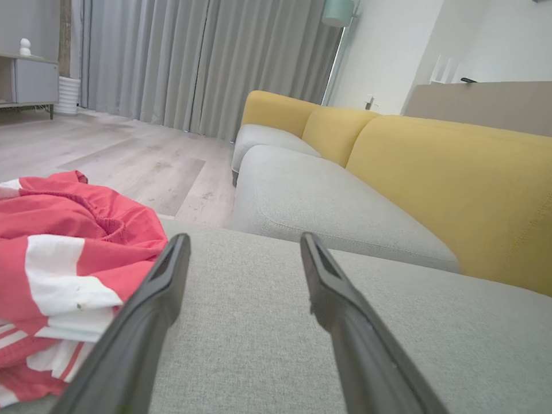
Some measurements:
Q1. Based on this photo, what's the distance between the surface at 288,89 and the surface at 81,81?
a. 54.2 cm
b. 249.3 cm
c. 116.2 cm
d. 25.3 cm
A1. b. 249.3 cm

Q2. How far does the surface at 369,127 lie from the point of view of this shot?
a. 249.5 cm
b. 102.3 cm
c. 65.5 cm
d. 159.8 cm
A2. d. 159.8 cm

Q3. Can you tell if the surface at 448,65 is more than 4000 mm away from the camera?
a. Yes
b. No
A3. b. No

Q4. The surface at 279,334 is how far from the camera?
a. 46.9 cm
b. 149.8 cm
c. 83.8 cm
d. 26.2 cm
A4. d. 26.2 cm

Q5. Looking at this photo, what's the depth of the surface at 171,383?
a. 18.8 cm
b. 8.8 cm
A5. a. 18.8 cm

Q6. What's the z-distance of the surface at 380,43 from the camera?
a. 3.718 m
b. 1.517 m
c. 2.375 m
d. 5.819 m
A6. c. 2.375 m

